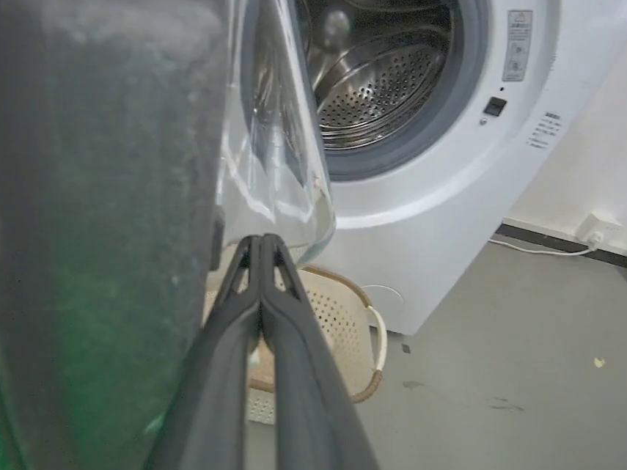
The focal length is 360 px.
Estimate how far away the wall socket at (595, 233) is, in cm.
102.2
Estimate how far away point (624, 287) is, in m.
1.067
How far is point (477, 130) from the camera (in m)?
0.483
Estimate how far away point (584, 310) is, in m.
0.944
